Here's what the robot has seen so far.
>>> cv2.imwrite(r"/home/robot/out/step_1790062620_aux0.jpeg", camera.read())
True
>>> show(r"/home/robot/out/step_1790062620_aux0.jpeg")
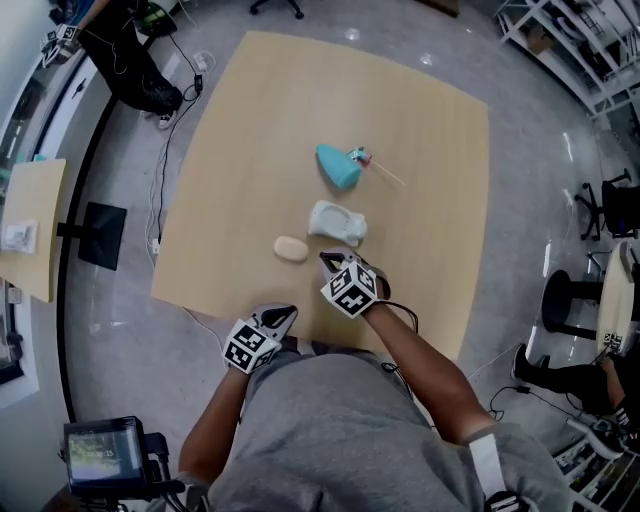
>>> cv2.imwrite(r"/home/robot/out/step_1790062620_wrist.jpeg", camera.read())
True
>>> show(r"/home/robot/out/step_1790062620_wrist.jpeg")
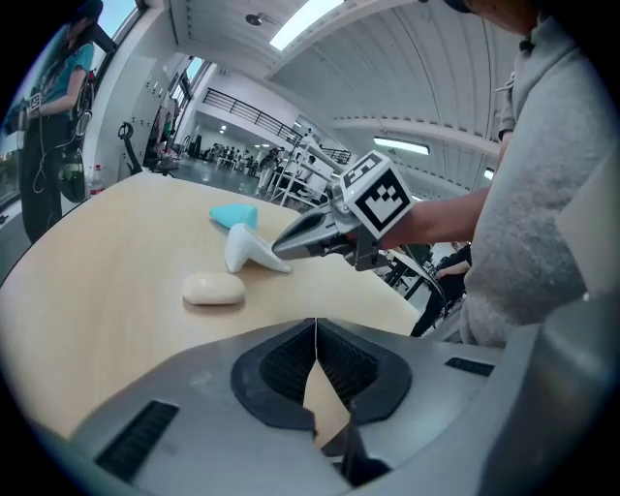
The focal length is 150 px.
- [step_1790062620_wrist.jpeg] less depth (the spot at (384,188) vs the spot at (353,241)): spot at (384,188)
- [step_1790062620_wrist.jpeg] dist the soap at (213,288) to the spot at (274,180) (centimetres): 451.3
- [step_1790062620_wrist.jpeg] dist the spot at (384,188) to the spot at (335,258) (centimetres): 46.0
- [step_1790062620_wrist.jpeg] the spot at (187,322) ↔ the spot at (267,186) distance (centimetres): 460.4
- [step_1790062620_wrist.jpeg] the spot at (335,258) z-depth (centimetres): 58.3
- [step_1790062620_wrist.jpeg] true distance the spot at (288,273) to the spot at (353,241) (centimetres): 20.6
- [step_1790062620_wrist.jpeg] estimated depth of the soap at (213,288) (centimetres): 18.5
